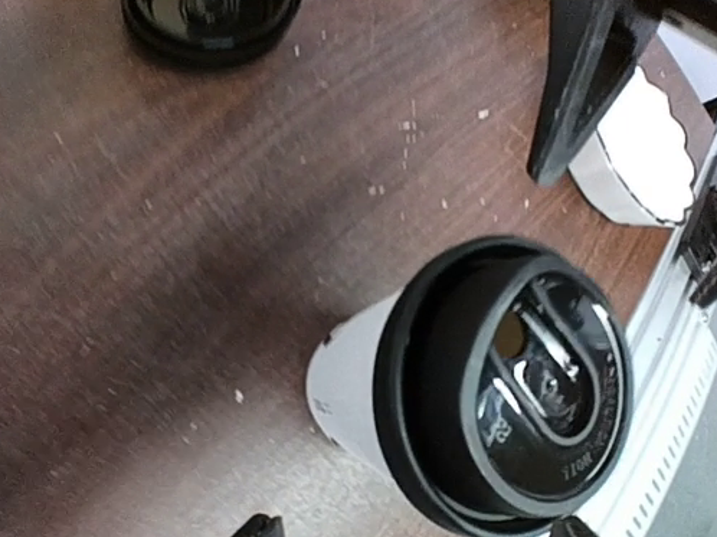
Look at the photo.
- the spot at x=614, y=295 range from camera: 0.31 metres
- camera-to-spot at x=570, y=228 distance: 0.31 metres
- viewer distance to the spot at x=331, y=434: 0.20 metres
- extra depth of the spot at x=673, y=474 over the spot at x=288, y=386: 0.09 metres
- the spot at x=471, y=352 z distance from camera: 0.10 metres
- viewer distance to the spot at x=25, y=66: 0.19 metres
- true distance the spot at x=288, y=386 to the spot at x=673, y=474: 0.31 metres
